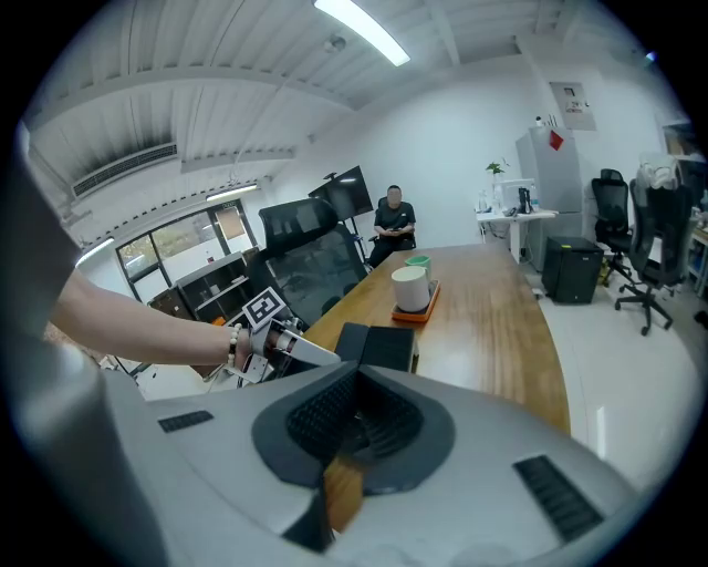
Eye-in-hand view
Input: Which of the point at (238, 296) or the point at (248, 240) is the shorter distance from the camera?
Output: the point at (238, 296)
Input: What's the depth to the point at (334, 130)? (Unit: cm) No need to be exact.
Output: about 221 centimeters
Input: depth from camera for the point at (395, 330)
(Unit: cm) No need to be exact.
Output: about 24 centimeters
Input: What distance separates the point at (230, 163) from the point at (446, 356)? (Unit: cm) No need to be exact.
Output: about 366 centimeters
